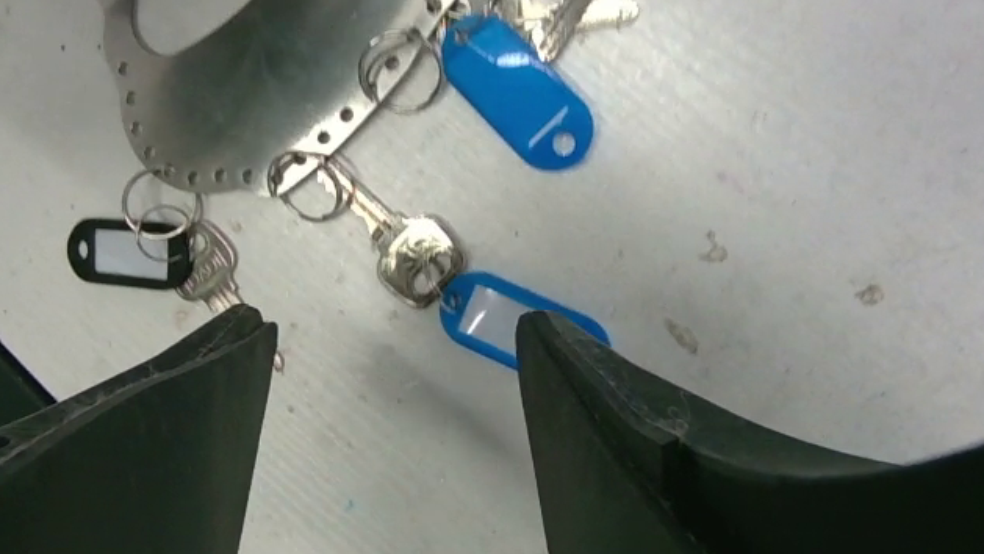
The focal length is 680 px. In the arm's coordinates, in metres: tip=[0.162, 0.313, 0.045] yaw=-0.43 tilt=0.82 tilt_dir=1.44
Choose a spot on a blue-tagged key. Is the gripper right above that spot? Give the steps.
Blue-tagged key: pixel (485, 304)
Spot straight below the gripper: (442, 282)
Gap right in the picture ≈ 0.012 m
Gap up in the picture ≈ -0.005 m
Picture right, in the arm's axes = (cos(yaw), sin(yaw)) = (cos(-0.43), sin(-0.43)) = (0.909, -0.417)
Picture up, in the arm's axes = (-sin(yaw), cos(yaw)) = (0.417, 0.909)
Move = gap right * picture right + gap up * picture up = 0.012 * (0.909, -0.417) + (-0.005) * (0.417, 0.909) = (0.009, -0.010) m
Target = tip + move = (0.162, 0.313) + (0.009, -0.010) = (0.171, 0.303) m
Distance to move = sqrt(0.009^2 + (-0.010)^2) = 0.013 m
Lined up (within 0.02 m)? 0.013 < 0.02, so yes
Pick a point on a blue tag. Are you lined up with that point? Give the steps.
Blue tag: pixel (518, 93)
Spot straight below the gripper: (442, 282)
Gap right in the picture ≈ 0.021 m
Gap up in the picture ≈ 0.052 m
Picture right, in the arm's axes = (cos(yaw), sin(yaw)) = (cos(-0.43), sin(-0.43)) = (0.909, -0.417)
Picture up, in the arm's axes = (-sin(yaw), cos(yaw)) = (0.417, 0.909)
Move = gap right * picture right + gap up * picture up = 0.021 * (0.909, -0.417) + 0.052 * (0.417, 0.909) = (0.041, 0.039) m
Target = tip + move = (0.162, 0.313) + (0.041, 0.039) = (0.203, 0.352) m
Distance to move = sqrt(0.041^2 + 0.039^2) = 0.057 m
Lined up (within 0.02 m)? 0.057 >= 0.02, so no
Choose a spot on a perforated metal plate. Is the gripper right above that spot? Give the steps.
Perforated metal plate: pixel (255, 94)
Spot straight below the gripper: (442, 282)
Gap right in the picture ≈ -0.058 m
Gap up in the picture ≈ 0.054 m
Picture right, in the arm's axes = (cos(yaw), sin(yaw)) = (cos(-0.43), sin(-0.43)) = (0.909, -0.417)
Picture up, in the arm's axes = (-sin(yaw), cos(yaw)) = (0.417, 0.909)
Move = gap right * picture right + gap up * picture up = -0.058 * (0.909, -0.417) + 0.054 * (0.417, 0.909) = (-0.030, 0.073) m
Target = tip + move = (0.162, 0.313) + (-0.030, 0.073) = (0.132, 0.386) m
Distance to move = sqrt((-0.030)^2 + 0.073^2) = 0.079 m
Lined up (within 0.02 m)? 0.079 >= 0.02, so no
